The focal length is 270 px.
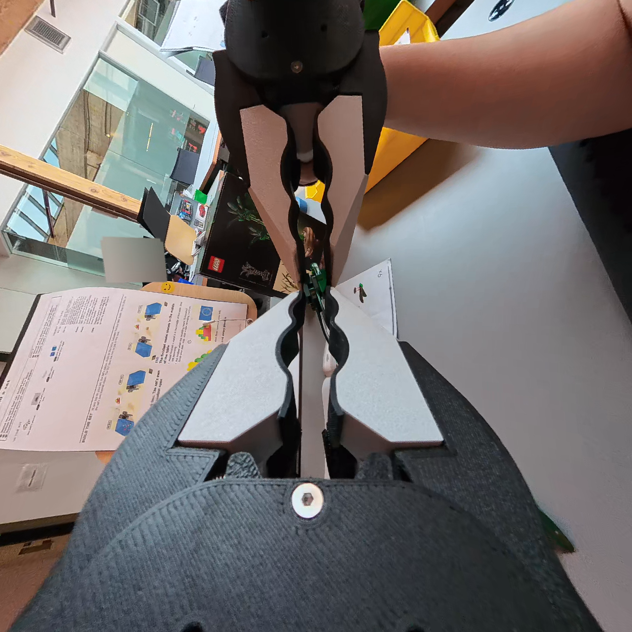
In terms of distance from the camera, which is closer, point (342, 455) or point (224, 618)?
point (224, 618)

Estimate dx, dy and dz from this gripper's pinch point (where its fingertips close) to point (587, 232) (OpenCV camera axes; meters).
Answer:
(0.276, -0.071, 0.116)

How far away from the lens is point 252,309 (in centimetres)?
58.0

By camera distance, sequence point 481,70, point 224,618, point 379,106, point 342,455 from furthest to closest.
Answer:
point 342,455
point 481,70
point 379,106
point 224,618

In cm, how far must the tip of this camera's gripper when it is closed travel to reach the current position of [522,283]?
28.1

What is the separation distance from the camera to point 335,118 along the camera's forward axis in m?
0.141

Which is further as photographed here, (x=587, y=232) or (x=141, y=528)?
(x=587, y=232)

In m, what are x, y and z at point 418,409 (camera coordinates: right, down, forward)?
(0.028, 0.025, 0.072)

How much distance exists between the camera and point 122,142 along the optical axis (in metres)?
4.315

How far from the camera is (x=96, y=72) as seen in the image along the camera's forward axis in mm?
4401

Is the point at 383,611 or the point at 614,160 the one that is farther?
the point at 614,160

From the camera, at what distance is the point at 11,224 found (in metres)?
3.207

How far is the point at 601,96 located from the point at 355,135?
0.789 feet

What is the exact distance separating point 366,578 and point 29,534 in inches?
268.52

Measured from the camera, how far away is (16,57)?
3.674 metres

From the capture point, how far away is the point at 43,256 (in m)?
3.638

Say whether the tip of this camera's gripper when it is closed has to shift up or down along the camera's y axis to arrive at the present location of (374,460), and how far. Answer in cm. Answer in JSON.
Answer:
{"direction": "down", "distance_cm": 4.7}

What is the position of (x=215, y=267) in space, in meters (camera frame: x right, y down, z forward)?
(-0.183, -0.088, 0.484)

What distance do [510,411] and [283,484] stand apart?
12.78 inches

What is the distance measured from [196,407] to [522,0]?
660 mm

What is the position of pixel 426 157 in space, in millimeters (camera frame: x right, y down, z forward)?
(191, -276, 461)

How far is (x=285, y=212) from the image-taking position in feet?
0.476

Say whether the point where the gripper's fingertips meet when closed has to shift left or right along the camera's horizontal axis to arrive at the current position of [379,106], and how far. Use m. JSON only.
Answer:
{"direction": "right", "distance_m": 0.034}

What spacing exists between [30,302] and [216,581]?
5.064 meters

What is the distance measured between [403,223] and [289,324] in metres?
0.432

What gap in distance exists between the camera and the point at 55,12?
4209 mm

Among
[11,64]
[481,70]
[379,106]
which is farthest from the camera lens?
[11,64]
